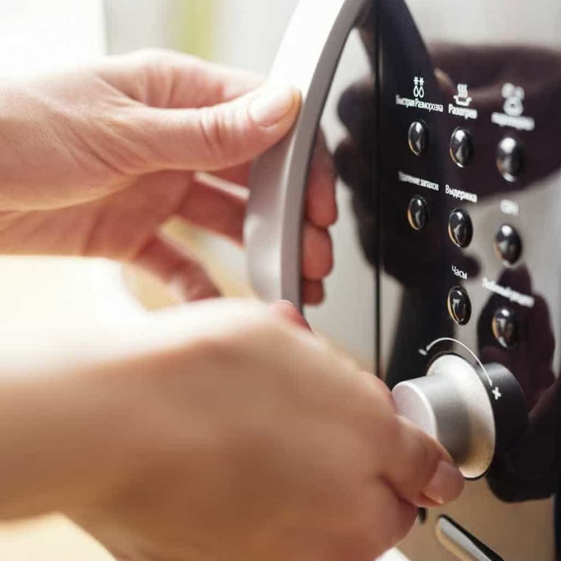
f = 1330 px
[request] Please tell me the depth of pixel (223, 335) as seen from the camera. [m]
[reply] 0.399 m.
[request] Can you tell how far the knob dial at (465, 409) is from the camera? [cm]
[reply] 47.6 cm.
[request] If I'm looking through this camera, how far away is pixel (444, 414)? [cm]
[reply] 47.5 cm.
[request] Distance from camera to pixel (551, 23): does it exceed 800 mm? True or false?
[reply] False.
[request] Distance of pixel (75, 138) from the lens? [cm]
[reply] 60.8 cm.
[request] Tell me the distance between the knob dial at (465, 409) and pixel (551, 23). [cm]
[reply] 14.2 cm.
